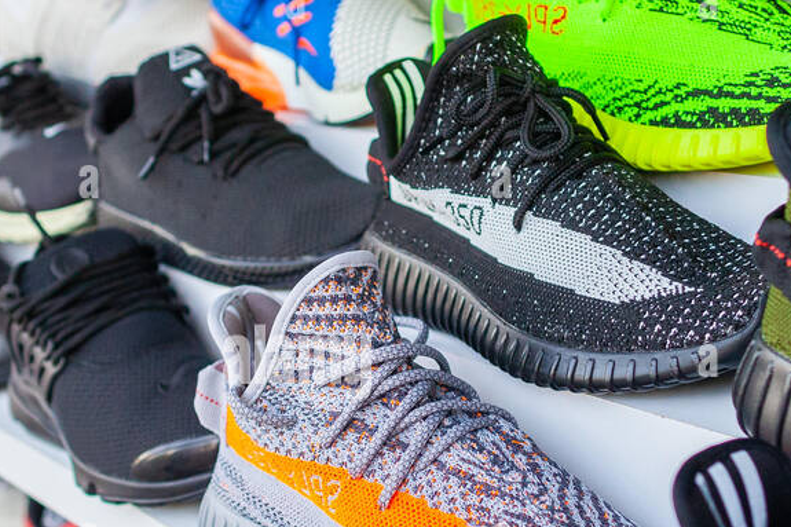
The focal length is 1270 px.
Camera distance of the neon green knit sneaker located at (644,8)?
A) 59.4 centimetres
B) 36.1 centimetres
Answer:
A
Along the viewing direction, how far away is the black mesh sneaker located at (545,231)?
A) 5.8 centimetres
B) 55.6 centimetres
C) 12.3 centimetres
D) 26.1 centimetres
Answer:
B
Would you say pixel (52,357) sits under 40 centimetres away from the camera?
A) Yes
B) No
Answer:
B
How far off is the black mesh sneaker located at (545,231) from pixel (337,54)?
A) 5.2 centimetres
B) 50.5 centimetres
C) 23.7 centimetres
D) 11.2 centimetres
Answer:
C
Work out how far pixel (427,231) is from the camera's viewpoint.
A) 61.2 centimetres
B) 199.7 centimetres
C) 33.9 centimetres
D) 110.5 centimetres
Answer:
A
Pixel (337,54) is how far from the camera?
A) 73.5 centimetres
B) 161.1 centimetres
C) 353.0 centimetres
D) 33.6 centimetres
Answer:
A
